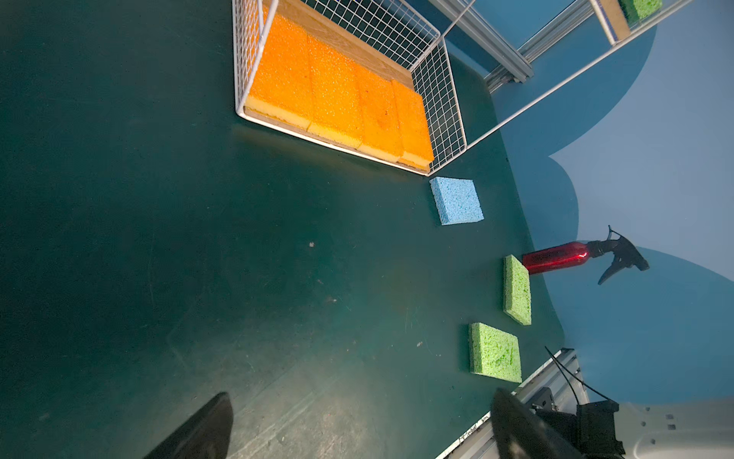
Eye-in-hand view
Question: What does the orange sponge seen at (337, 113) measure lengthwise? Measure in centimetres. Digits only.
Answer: 12

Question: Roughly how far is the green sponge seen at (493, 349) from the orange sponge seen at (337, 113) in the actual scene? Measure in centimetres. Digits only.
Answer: 39

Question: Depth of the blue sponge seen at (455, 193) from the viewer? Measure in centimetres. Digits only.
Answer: 46

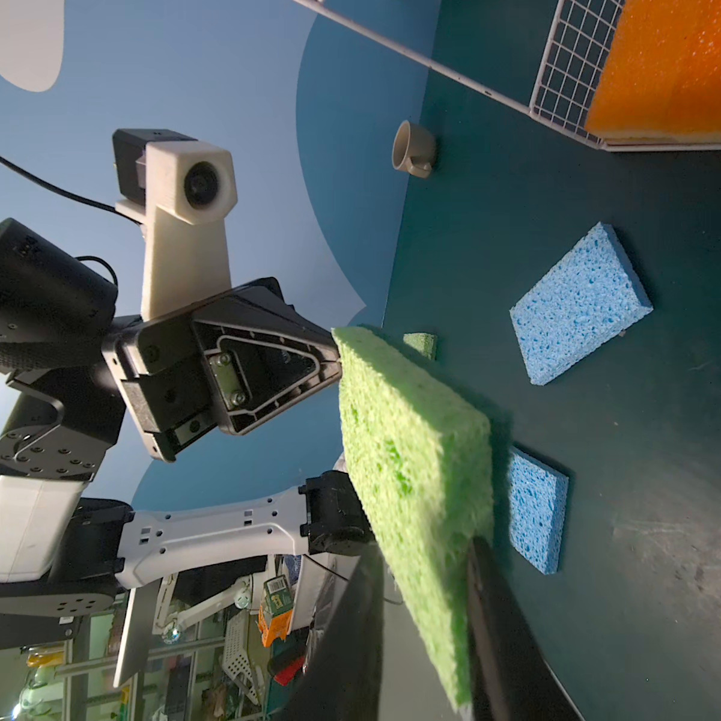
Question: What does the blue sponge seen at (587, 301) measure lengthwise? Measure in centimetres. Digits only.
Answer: 12

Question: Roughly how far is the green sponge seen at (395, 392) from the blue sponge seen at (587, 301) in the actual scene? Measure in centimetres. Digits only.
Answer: 25

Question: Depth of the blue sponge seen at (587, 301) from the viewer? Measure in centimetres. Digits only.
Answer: 32

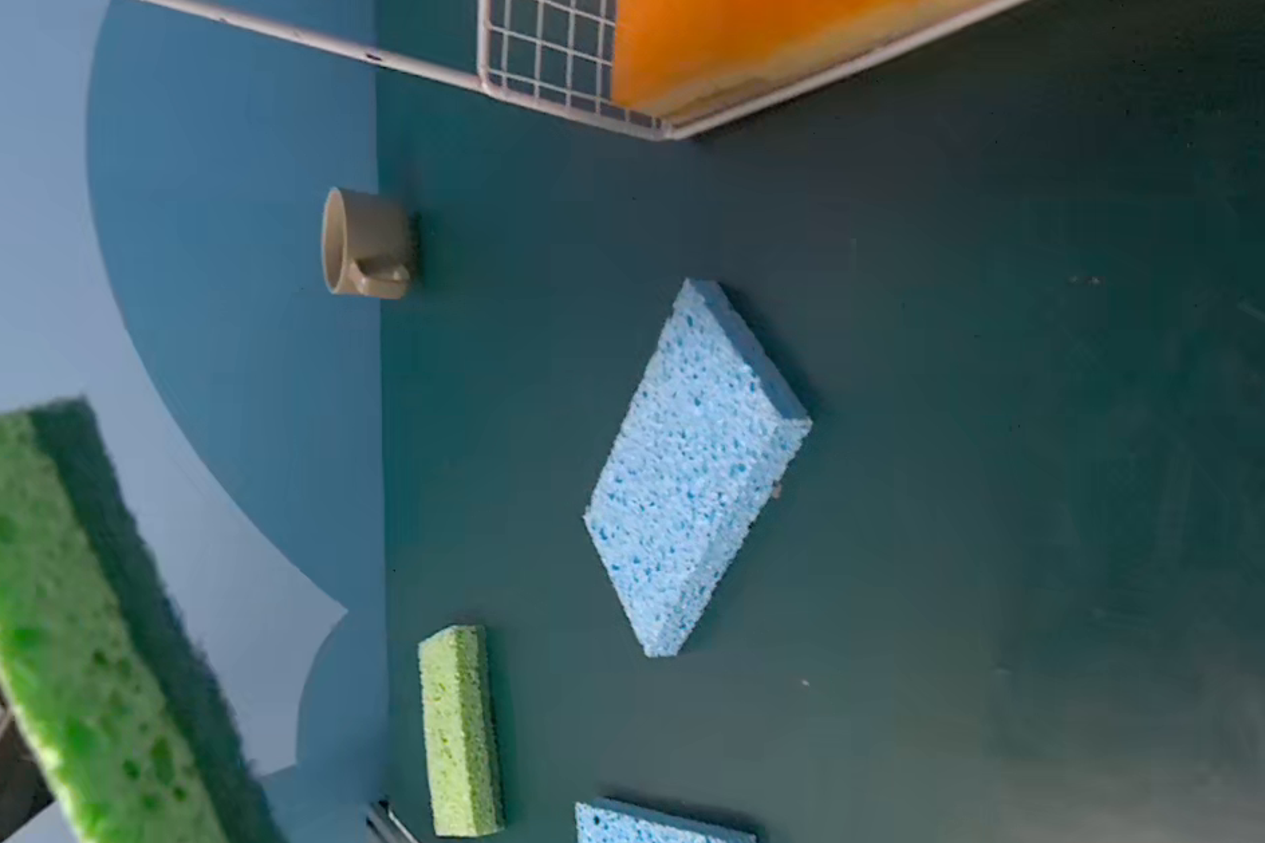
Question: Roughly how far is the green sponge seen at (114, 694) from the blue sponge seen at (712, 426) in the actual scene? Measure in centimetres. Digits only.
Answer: 24

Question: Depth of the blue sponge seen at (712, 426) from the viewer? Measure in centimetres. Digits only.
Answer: 32

